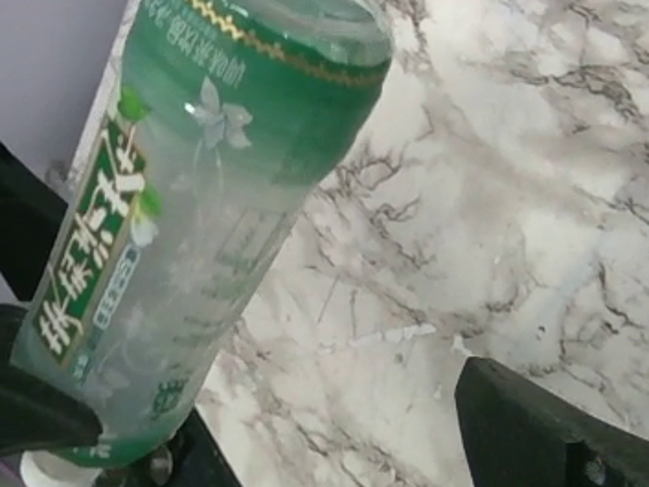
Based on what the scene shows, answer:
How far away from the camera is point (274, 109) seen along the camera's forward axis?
18.3cm

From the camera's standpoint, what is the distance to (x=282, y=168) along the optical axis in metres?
0.195

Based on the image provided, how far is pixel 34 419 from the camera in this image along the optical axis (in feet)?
0.769

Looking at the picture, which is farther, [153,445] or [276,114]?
[153,445]

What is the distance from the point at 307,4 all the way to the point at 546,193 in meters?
0.198

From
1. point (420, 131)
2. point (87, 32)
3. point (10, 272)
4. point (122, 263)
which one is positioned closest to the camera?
point (122, 263)

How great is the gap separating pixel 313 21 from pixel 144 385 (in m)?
0.121

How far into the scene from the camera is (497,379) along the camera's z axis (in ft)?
0.428

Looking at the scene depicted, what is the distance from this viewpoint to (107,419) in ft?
0.803

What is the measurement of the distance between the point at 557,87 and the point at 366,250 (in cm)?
13.3

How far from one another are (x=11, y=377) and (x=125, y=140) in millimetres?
87

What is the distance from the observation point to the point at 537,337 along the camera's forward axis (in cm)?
35.1

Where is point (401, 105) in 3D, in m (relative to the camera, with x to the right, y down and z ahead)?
(0.040, -0.073, 0.431)

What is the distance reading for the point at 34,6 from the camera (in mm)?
707

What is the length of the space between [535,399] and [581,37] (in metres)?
0.270

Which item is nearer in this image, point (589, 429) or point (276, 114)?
point (589, 429)

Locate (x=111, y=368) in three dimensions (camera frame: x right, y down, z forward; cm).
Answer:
(-6.4, 3.8, 23.4)

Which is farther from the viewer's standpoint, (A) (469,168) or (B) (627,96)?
(A) (469,168)

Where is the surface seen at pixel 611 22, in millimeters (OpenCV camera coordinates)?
(118, -91, 343)

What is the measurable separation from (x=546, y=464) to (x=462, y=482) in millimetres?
277

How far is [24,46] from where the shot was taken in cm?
72.1

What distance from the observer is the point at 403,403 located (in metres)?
0.403

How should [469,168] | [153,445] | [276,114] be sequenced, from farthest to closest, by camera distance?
[469,168], [153,445], [276,114]
